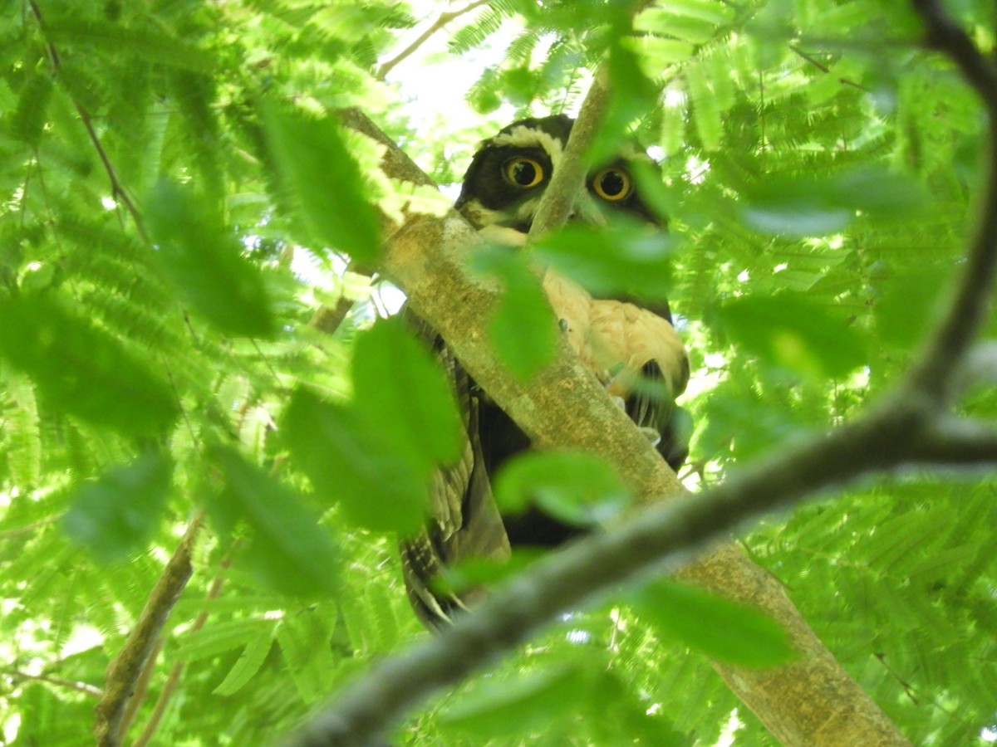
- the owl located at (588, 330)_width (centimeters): 20.6
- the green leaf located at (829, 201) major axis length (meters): 0.067
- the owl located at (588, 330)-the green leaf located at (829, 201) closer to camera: green leaf
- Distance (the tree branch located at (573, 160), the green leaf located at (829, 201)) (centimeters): 41.7
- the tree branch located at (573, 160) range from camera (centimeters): 100.8
